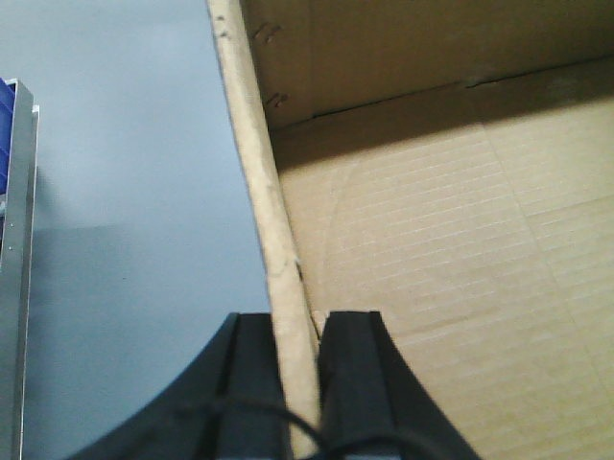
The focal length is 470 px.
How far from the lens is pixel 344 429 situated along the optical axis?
0.229 ft

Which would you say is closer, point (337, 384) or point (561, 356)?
point (337, 384)

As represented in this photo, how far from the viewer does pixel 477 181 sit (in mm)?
305

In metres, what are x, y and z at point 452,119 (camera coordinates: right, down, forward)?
(0.107, -0.061, 0.326)

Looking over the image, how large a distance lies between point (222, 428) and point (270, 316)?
31 millimetres

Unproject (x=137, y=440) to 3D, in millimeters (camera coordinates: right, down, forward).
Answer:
(-21, 31, 65)

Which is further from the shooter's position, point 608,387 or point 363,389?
point 608,387

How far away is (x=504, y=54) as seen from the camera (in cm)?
31.2

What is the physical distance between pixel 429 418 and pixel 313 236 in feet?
0.74

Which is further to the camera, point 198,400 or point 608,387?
point 608,387

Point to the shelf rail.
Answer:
(14, 288)

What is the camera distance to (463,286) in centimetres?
27.8

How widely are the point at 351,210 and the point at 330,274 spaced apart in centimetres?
4.3

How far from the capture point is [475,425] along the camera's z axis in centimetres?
25.3

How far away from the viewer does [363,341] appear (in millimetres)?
92

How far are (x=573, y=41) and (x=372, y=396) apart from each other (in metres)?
0.33

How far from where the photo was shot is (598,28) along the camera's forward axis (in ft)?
1.00

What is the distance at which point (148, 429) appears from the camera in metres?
0.07
